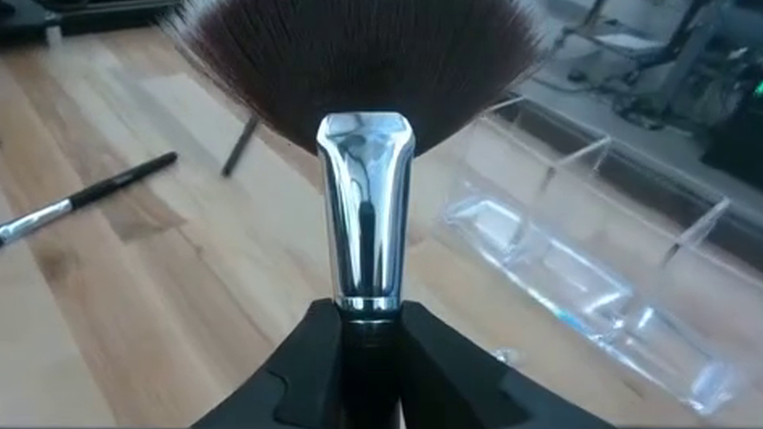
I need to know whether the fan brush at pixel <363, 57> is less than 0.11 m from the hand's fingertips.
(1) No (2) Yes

2

